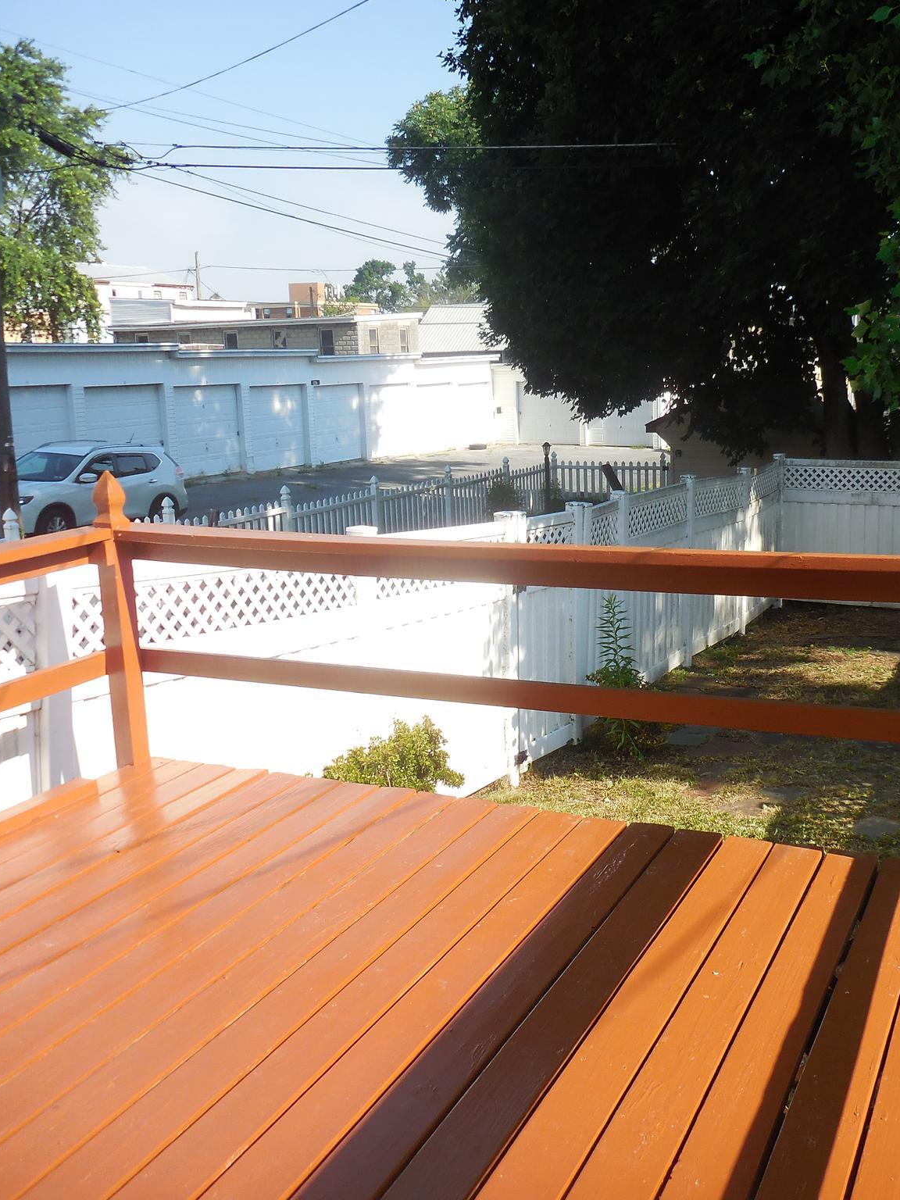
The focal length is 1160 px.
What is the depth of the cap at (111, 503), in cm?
403.6
